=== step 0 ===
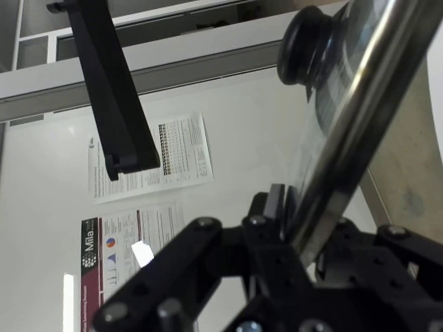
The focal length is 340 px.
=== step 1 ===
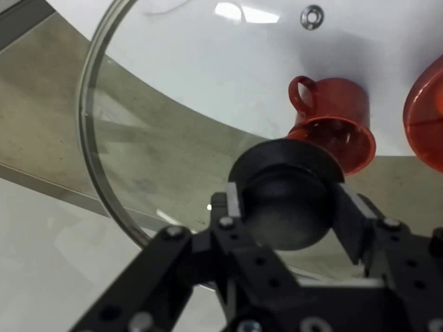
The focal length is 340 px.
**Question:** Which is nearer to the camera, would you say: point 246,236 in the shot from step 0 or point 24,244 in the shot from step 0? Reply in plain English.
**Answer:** From the camera's viewpoint, the closer of point 246,236 in the shot from step 0 and point 24,244 in the shot from step 0 is point 246,236 in the shot from step 0.

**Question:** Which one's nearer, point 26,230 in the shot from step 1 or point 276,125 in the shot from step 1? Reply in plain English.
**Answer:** Between point 26,230 in the shot from step 1 and point 276,125 in the shot from step 1, the lens is nearest to point 276,125 in the shot from step 1.

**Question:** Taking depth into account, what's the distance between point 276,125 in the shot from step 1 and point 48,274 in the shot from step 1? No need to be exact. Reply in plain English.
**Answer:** Going straight from point 276,125 in the shot from step 1 to point 48,274 in the shot from step 1 covers 2.1 metres.

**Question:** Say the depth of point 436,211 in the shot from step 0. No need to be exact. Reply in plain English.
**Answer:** The distance between the camera and point 436,211 in the shot from step 0 comes out to 1.8 metres.

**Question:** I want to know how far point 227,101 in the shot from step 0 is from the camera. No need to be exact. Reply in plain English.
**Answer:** From the look of it, point 227,101 in the shot from step 0 is 2.9 metres from the camera.

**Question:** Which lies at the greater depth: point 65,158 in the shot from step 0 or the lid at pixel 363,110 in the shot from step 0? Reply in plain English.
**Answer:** Of point 65,158 in the shot from step 0 and the lid at pixel 363,110 in the shot from step 0, the more remote from the camera is point 65,158 in the shot from step 0.

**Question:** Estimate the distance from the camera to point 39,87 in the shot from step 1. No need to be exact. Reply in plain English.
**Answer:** In camera coordinates, point 39,87 in the shot from step 1 has a depth of 1.8 metres.

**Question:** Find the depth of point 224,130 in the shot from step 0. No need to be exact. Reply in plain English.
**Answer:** The range from the camera to point 224,130 in the shot from step 0 is 2.8 metres.

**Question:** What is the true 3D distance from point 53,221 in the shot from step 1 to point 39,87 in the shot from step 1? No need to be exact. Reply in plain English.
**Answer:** The straight-line distance between point 53,221 in the shot from step 1 and point 39,87 in the shot from step 1 is 1.0 metres.

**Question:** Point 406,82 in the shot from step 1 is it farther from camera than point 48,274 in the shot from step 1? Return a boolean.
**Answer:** false

